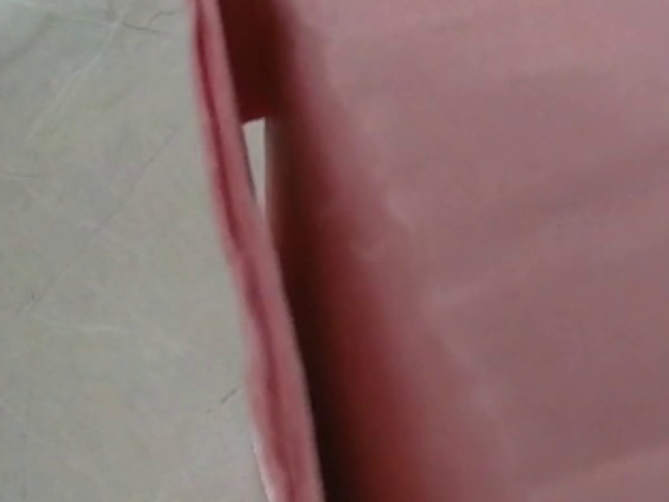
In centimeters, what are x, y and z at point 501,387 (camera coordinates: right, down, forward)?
(2.6, 2.1, 12.9)

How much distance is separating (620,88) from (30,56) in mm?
103

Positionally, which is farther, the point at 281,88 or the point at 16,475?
the point at 281,88

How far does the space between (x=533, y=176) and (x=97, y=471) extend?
3.38 inches

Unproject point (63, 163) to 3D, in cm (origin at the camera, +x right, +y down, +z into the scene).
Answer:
(-4.4, -1.4, 13.6)

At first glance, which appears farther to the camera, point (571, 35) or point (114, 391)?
point (571, 35)

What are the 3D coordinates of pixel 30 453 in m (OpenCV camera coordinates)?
(-0.046, 0.031, 0.125)

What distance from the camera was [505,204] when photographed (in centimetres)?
14.1

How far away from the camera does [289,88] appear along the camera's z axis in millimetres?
145

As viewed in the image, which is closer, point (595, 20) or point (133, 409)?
point (133, 409)

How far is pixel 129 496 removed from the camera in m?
0.126

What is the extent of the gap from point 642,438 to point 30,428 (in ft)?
0.312

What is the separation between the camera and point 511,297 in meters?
0.135

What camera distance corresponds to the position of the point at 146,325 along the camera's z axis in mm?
132

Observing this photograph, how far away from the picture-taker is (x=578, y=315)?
0.448 ft

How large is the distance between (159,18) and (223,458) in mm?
75

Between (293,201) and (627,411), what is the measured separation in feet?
0.207

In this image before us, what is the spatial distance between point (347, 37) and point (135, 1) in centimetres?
3.7

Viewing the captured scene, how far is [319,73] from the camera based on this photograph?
146 millimetres

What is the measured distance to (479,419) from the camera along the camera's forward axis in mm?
127

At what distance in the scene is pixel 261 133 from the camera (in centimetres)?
14.3
